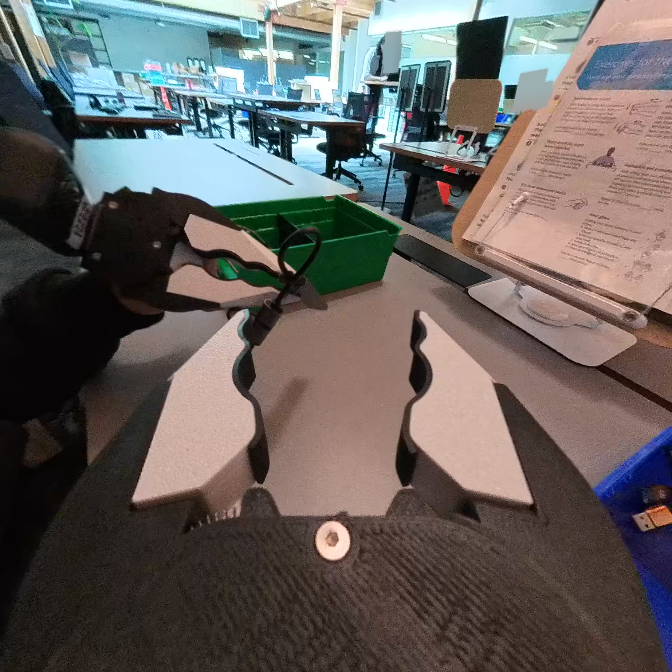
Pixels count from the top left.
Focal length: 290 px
I'd like the distance from the camera to point 570,4. In mm, please.
4591
Compare point 4,283 with point 272,545: which one is closer to the camera?
point 272,545
Point 582,69 — depth? In mm, please.
387
which is deeper point 319,481 or point 330,547
point 319,481
Say how far point 330,547 is from point 319,481. In mm, please.
232
Say the depth of point 477,307. In mm, please.
518
